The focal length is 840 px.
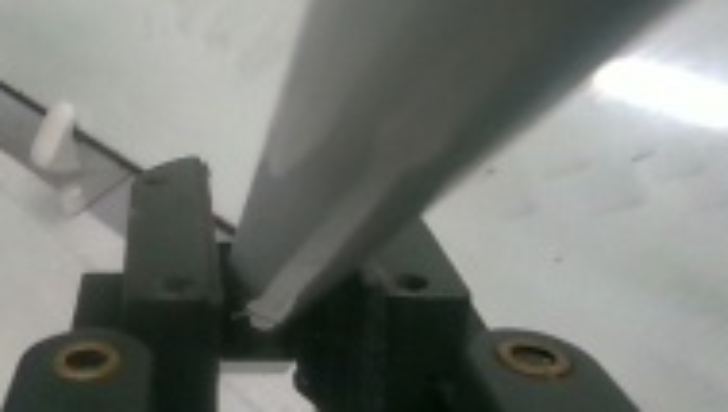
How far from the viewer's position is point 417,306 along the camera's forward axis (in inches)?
3.05

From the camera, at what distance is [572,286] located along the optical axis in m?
0.179

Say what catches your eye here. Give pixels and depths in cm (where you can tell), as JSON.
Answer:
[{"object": "grey marker barrel", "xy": [448, 9]}, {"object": "small white clip", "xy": [55, 132], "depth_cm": 25.6}]

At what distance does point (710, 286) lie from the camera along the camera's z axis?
0.168 metres

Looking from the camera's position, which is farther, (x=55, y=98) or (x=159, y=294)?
(x=55, y=98)

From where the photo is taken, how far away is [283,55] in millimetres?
221

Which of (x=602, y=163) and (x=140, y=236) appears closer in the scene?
(x=140, y=236)

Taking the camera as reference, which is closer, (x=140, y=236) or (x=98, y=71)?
(x=140, y=236)

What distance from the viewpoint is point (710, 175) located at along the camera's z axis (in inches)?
6.68

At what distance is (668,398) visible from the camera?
0.553 ft

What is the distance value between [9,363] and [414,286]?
7.62 inches

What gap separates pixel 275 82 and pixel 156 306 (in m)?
0.152

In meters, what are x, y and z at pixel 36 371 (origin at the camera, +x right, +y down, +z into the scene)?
(-0.027, 0.014, 0.066)

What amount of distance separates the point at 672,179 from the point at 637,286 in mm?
21

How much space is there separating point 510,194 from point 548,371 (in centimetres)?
11.4

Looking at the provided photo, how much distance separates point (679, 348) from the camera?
169mm

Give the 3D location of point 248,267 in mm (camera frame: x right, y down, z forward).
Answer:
(-12, 6, 85)

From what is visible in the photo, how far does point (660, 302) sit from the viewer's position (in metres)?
0.171
